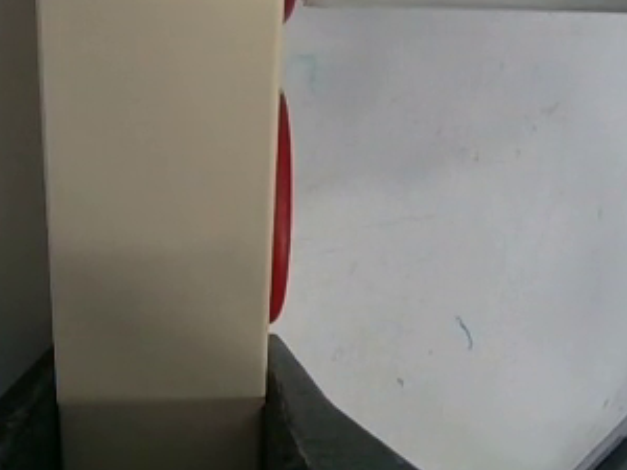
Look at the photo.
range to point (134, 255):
3.8 in
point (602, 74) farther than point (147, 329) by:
9.5 in
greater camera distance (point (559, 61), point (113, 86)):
Point (559, 61)
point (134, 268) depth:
3.9 in
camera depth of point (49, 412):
4.2 in
